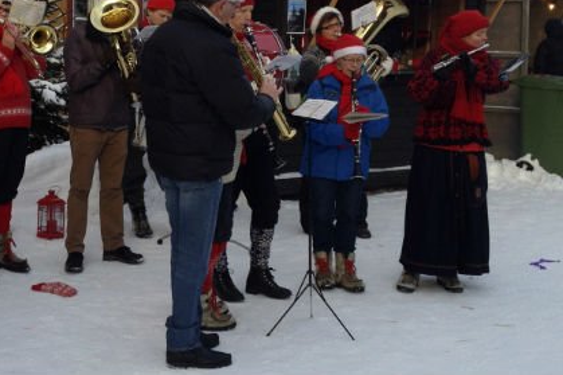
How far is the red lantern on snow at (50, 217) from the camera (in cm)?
726.0
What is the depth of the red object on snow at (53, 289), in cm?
570.7
